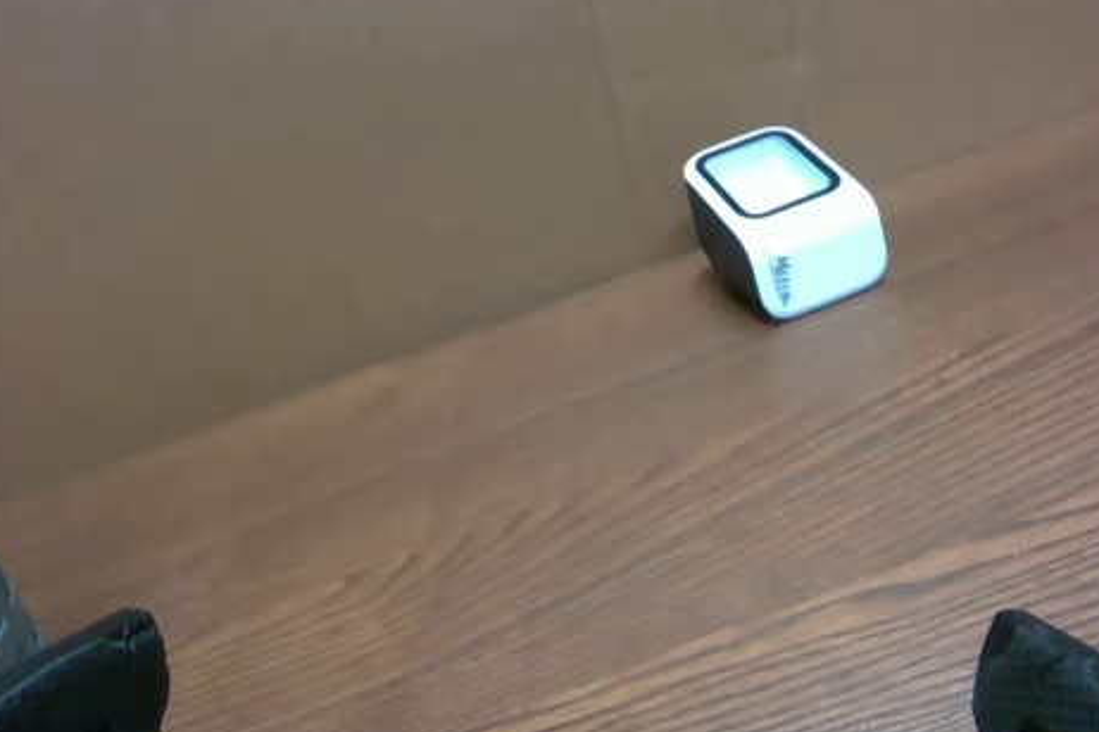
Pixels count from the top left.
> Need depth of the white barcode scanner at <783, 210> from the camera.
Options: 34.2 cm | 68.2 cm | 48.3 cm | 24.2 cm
48.3 cm
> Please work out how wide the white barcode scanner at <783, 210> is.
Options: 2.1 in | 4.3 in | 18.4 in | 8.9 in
4.3 in
